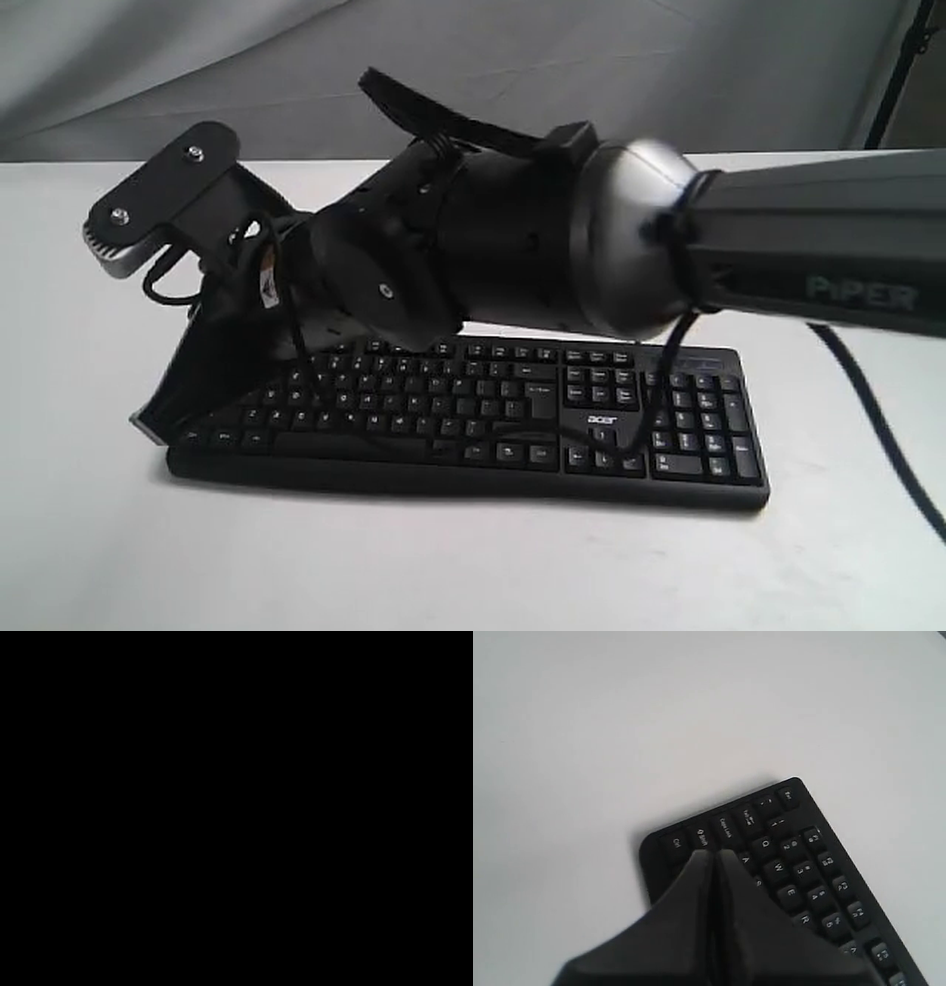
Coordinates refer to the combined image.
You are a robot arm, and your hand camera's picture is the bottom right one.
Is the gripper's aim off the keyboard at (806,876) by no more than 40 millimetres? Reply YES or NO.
NO
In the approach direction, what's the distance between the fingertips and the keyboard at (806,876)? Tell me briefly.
About 118 millimetres.
